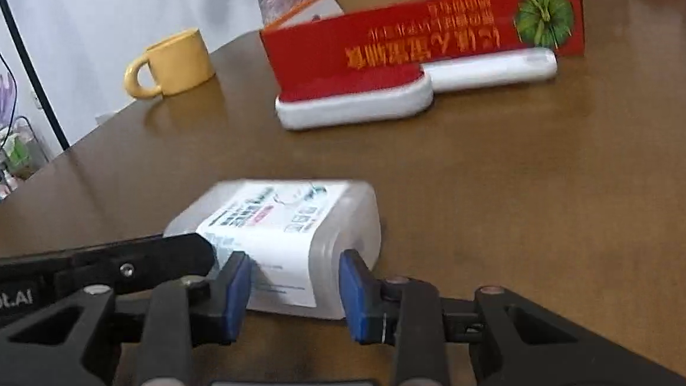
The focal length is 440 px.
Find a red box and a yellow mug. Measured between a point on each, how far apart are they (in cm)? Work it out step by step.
Red box: at (504, 4), depth: about 34.2 cm
Yellow mug: at (180, 62), depth: about 62.4 cm
Offset in the image plane: about 35.6 cm
Depth offset = 62.4 - 34.2 = 28.2 cm
Straight-line distance = sqrt(offset in the image plane^2 + depth offset^2) = sqrt(35.6^2 + 28.2^2) = 45.4 cm
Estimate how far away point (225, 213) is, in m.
0.176
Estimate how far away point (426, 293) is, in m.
0.091
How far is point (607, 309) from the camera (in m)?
0.133
